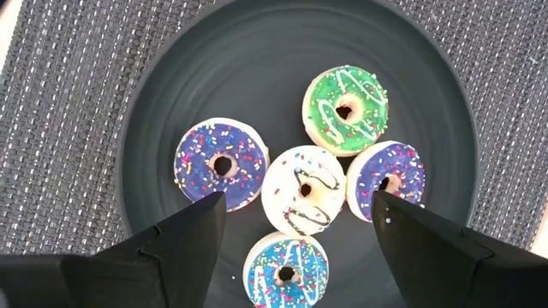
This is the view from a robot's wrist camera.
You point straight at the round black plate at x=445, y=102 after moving 0.090 m to the right and 0.030 m up.
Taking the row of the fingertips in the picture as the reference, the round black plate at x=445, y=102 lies above it.
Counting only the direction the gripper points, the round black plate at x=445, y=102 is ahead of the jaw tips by 0.068 m.
